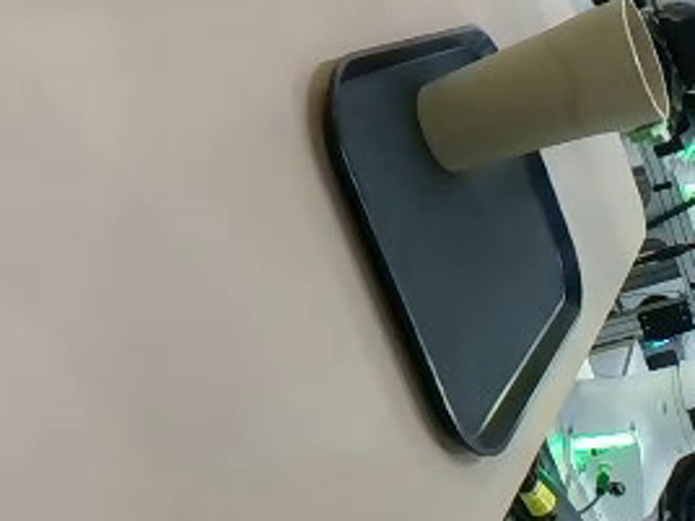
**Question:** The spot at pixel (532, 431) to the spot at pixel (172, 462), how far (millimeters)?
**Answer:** around 393 mm

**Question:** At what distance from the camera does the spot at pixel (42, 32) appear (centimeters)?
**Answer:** around 36.3 cm

